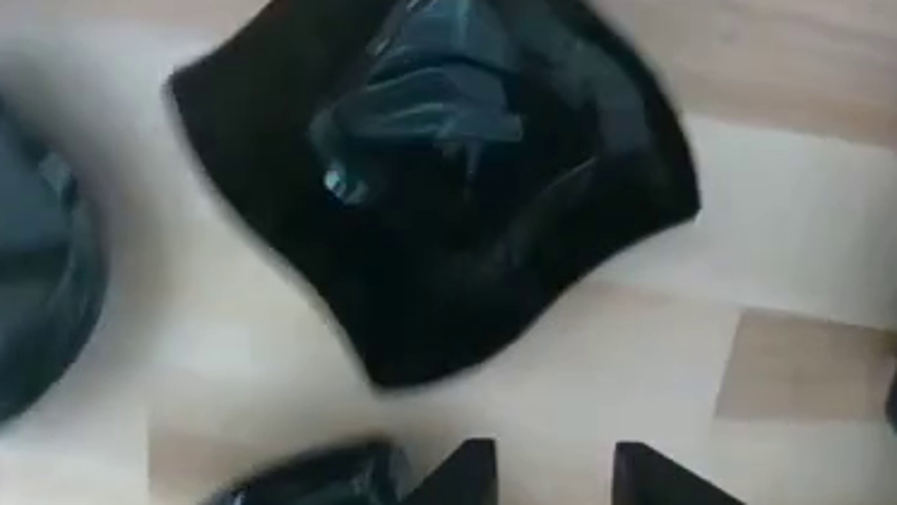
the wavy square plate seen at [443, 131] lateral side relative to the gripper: Left
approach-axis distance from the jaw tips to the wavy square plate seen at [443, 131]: 0.065 m
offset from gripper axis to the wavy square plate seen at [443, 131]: Left: 0.018 m; up: 0.039 m
